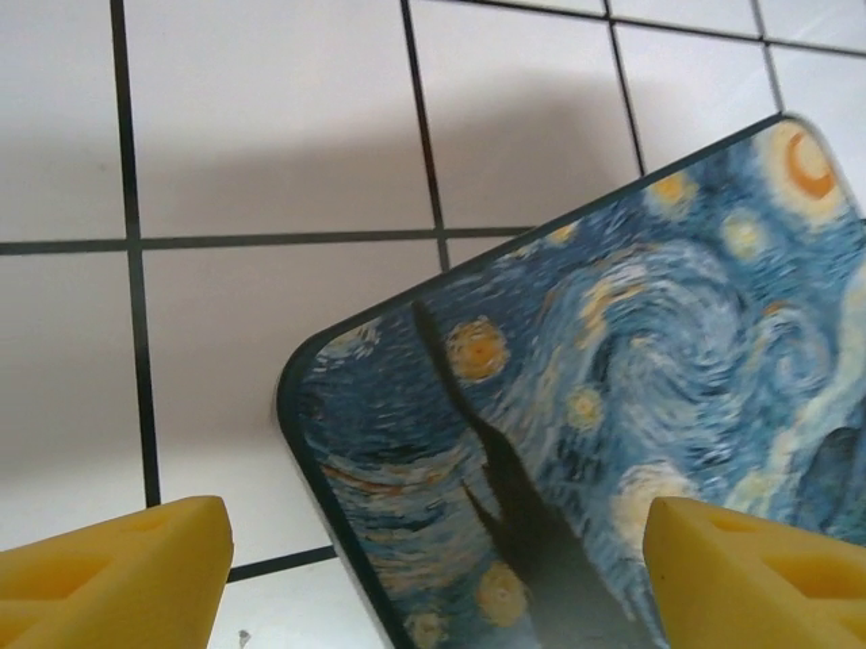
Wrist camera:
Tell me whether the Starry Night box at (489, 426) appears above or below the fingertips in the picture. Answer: The Starry Night box at (489, 426) appears above the fingertips in the picture.
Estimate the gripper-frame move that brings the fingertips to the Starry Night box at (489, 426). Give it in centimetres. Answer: Roughly 1.0 centimetres right, 0.8 centimetres up and 1.7 centimetres forward.
